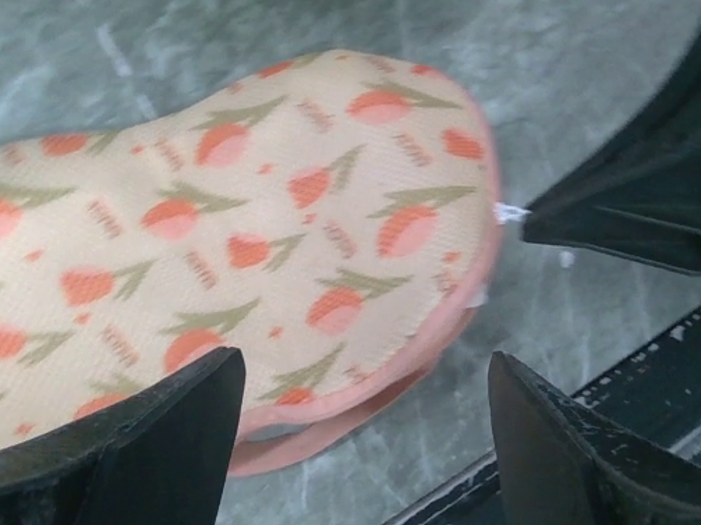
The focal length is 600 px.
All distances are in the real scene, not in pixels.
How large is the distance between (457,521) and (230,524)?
0.128 meters

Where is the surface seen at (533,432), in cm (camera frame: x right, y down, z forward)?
(3.1, 2.9, 10.0)

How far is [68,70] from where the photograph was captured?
33.7 cm

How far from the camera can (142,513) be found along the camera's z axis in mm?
89

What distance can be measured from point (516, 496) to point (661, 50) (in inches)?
14.71

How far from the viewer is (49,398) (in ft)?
0.897

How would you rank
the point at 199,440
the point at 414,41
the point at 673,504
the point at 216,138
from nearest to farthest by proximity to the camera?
the point at 673,504
the point at 199,440
the point at 216,138
the point at 414,41

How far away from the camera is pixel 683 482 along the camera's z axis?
0.225ft

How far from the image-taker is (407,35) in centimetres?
36.5

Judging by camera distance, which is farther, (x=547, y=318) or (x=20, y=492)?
(x=547, y=318)

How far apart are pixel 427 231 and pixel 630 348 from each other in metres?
0.189

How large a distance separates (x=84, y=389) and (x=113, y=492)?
220mm

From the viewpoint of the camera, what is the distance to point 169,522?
0.328ft

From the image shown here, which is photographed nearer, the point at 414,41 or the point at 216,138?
the point at 216,138

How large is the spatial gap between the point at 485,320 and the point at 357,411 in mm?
97

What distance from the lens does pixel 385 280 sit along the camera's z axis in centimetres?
26.3

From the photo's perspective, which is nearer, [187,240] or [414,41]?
[187,240]

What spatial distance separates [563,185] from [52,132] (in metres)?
0.264

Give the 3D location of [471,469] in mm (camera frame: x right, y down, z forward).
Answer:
(71, 122, 342)

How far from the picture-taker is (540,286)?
35.9 cm

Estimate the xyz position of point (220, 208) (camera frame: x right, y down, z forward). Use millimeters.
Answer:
(-63, -26, 303)

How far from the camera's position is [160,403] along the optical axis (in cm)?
10.3

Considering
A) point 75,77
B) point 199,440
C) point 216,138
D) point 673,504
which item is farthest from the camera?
point 75,77
